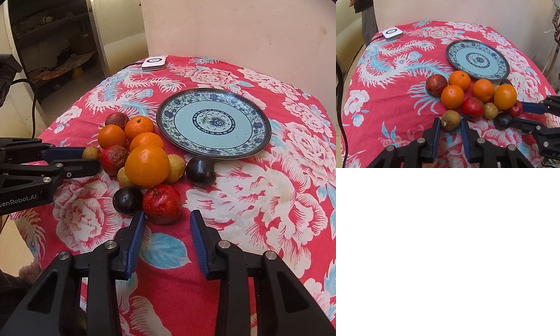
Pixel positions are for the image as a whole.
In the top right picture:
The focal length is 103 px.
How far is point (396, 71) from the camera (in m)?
0.175
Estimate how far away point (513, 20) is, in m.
0.415
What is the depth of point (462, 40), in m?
0.242
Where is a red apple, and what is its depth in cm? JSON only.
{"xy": [516, 108], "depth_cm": 12.7}
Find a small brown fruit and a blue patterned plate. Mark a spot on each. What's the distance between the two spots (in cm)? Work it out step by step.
Small brown fruit: at (451, 119), depth ≈ 11.3 cm
Blue patterned plate: at (479, 60), depth ≈ 21.5 cm
Difference across the image ≈ 12.3 cm
Depth difference = 21.5 - 11.3 = 10.2 cm
Distance = sqrt(difference across the image^2 + depth difference^2) = sqrt(12.3^2 + 10.2^2) = 16.0 cm
